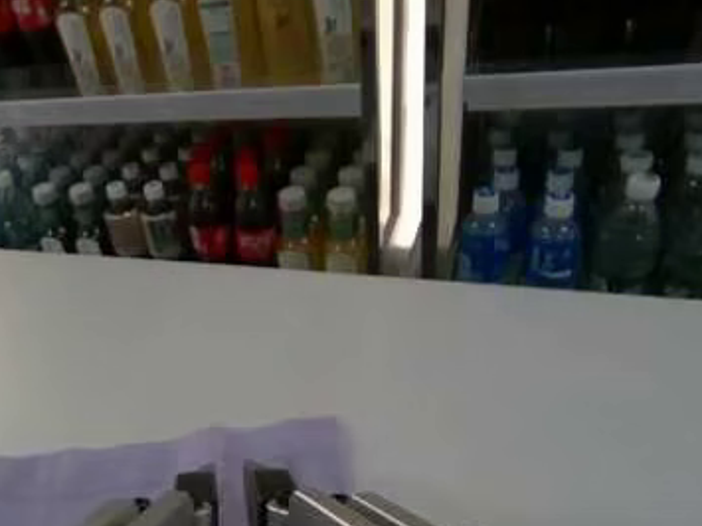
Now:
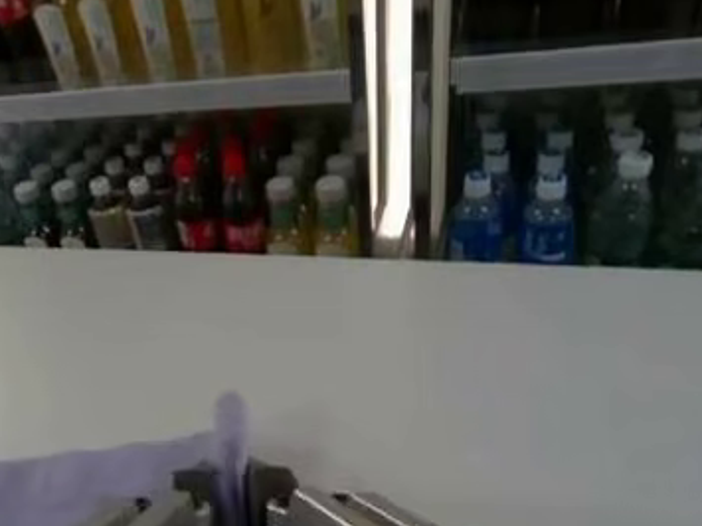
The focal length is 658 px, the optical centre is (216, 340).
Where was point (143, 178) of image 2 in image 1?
[158, 184]
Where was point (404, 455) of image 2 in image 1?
[379, 464]
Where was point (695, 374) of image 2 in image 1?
[657, 398]
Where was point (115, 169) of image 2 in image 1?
[131, 173]
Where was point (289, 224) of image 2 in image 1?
[300, 233]
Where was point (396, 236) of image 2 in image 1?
[407, 247]
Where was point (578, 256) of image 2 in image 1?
[584, 274]
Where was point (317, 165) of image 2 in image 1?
[329, 176]
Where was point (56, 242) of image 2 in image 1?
[72, 244]
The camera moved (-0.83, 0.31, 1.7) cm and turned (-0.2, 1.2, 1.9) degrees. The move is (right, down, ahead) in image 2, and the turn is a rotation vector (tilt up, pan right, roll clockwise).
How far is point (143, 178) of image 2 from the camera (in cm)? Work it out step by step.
Same point in image 1: (158, 184)
Lens distortion: small
Without the rotation = (158, 184) rotated by (0.2, -1.2, -1.9) degrees = (139, 183)
Shift in y = 183 - 178 = 5 px, too small to triangulate
Depth ≈ 99.5 cm
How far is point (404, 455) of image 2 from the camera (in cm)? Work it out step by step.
Same point in image 1: (379, 464)
Lens distortion: small
Without the rotation = (379, 464) rotated by (0.2, -1.2, -1.9) degrees = (368, 456)
Shift in x = 368 - 404 = -36 px
Pixels from centre = 368 - 216 = 152 px
Depth = (focal length * move right - pixels from centre * move ahead) / shift = (658 * (-0.83) - 152 * 1.7) / (-36) = (-546.14 - 258.4) / (-36) = -804.54 / (-36) = 22.3 cm
